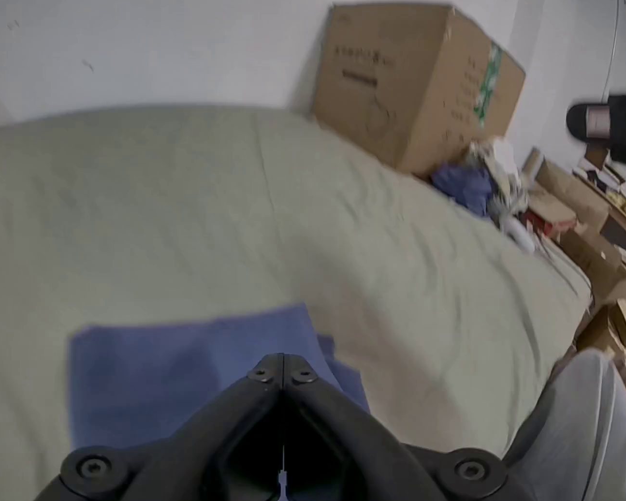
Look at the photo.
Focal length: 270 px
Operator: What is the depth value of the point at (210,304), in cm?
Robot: 26.3 cm
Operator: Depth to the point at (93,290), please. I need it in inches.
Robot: 8.9 in
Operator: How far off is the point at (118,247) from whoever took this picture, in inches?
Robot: 11.0 in
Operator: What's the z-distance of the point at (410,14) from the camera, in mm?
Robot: 554 mm
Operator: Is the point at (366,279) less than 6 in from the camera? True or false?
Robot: false
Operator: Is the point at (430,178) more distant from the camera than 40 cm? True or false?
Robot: true
